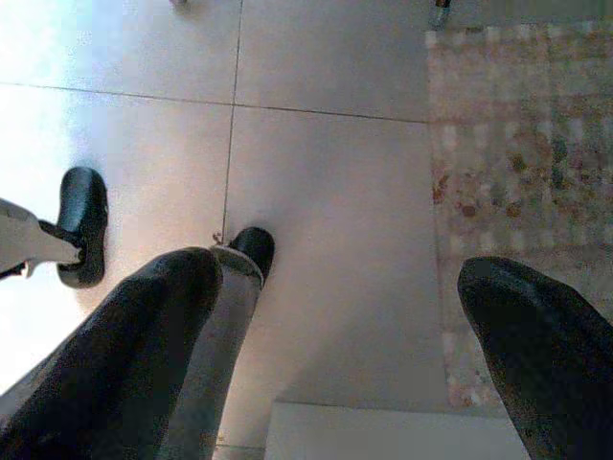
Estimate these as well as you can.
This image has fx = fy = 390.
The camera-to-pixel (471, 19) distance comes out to 25.2 inches.
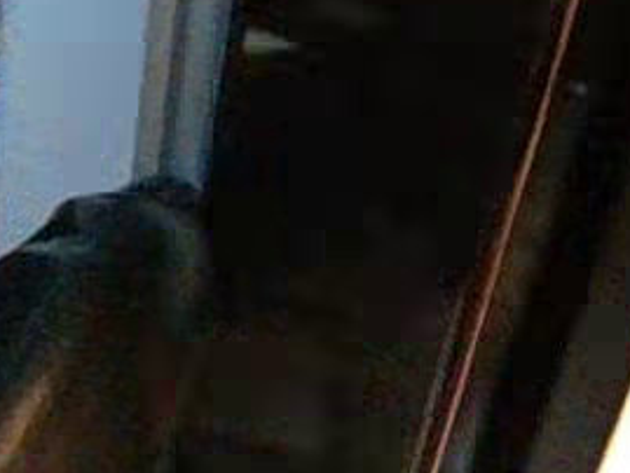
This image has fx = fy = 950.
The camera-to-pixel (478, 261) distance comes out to 3.8 inches.
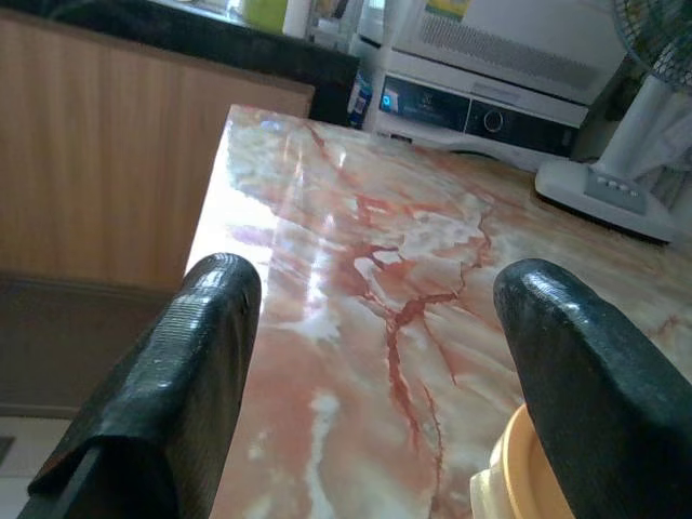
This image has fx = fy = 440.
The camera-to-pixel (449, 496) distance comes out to 8.1 inches.
